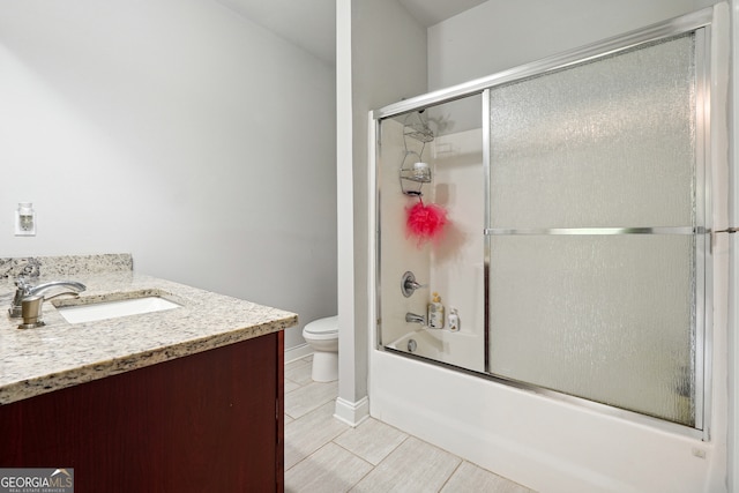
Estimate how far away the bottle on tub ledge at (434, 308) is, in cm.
229.7
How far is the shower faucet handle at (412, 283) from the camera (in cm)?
216.6
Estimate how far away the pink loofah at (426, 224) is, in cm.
221.9
